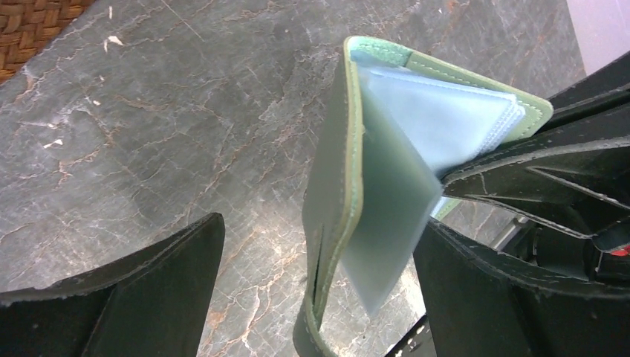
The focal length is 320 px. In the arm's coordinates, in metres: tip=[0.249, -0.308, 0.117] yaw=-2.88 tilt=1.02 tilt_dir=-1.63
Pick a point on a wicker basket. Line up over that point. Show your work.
Wicker basket: pixel (33, 18)
Spot straight below the gripper: (252, 212)
Error right in the picture ≈ -0.124 m
Error up in the picture ≈ 0.102 m
Picture right, in the arm's axes = (cos(yaw), sin(yaw)) = (cos(-2.88), sin(-2.88)) = (-0.966, -0.259)
Picture up, in the arm's axes = (-sin(yaw), cos(yaw)) = (0.259, -0.966)
Move = error right * picture right + error up * picture up = -0.124 * (-0.966, -0.259) + 0.102 * (0.259, -0.966) = (0.146, -0.066) m
Goal = tip + move = (0.249, -0.308) + (0.146, -0.066) = (0.395, -0.374) m
Distance to move = sqrt(0.146^2 + (-0.066)^2) = 0.160 m
Lined up already (within 0.02 m)? 0.160 >= 0.02, so no
